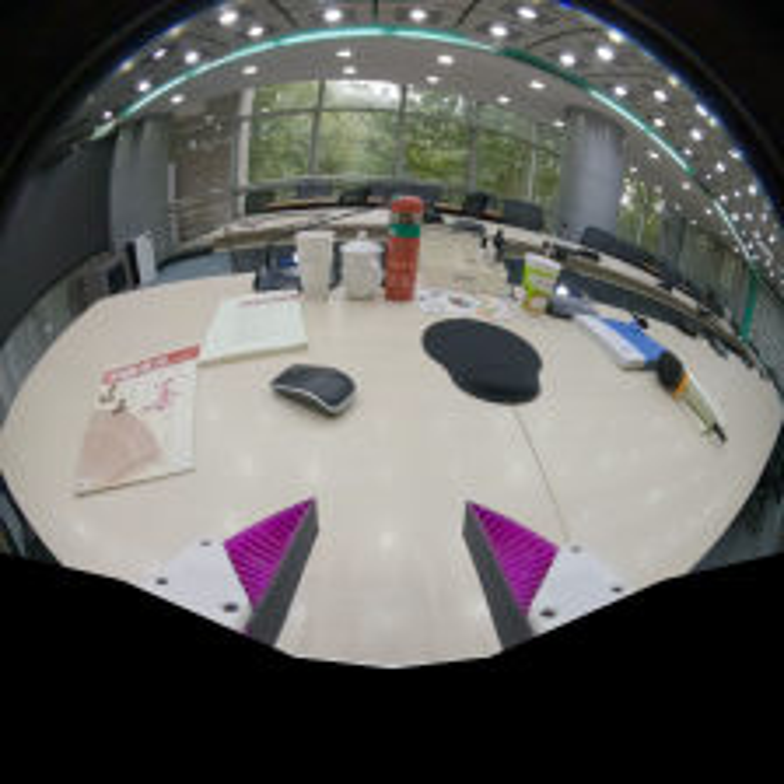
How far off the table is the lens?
The camera is at 25.0 centimeters.
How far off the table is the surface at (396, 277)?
It's 5.5 centimeters up.
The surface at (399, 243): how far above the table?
It's 12.7 centimeters up.
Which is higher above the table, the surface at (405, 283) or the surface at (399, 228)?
It's the surface at (399, 228).
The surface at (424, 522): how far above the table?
It's 0.0 centimeters up.
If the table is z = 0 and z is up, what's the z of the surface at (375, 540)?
It's 0.0 centimeters up.
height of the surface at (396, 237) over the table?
It's 13.9 centimeters up.
